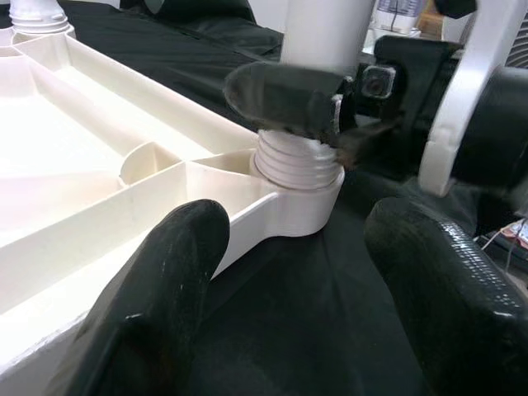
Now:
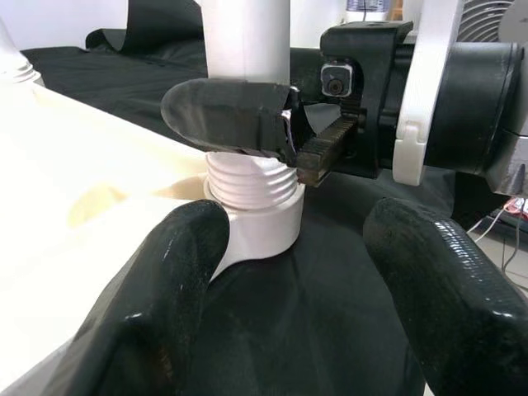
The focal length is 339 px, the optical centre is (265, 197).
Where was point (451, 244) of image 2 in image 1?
on the gripper
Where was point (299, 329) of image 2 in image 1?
[324, 316]
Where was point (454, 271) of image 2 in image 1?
on the gripper
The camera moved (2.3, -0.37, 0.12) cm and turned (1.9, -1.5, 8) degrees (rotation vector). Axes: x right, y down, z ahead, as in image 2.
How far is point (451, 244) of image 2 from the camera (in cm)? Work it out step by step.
In image 1: it moves with the camera, so can't triangulate
Depth by eye: about 6.6 cm
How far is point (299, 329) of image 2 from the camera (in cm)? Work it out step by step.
In image 1: (324, 316)
Lens distortion: small
Corrected for the turn = (324, 316) rotated by (-1.9, 1.5, -8) degrees = (351, 319)
Shift in x = 351 - 299 = 52 px
Pixels from centre = 351 - 265 = 86 px
Depth = (focal length * move right - pixels from centre * move ahead) / shift = (339 * 2.3 - 86 * 0.12) / 52 = (779.7 - 10.32) / 52 = 769.38 / 52 = 14.8 cm
